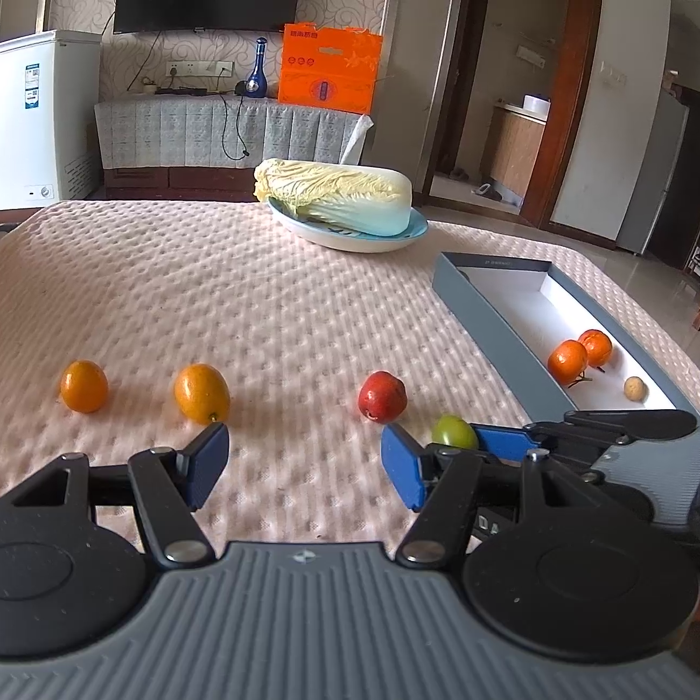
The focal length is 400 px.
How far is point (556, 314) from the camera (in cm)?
41.0
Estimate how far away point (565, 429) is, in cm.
18.0
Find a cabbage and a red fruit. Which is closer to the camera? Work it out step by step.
Cabbage: at (371, 200), depth ≈ 44.8 cm
Red fruit: at (383, 399), depth ≈ 24.2 cm
Compare the depths: 24.2 < 44.8
Closer: red fruit
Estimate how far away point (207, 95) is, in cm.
159.8
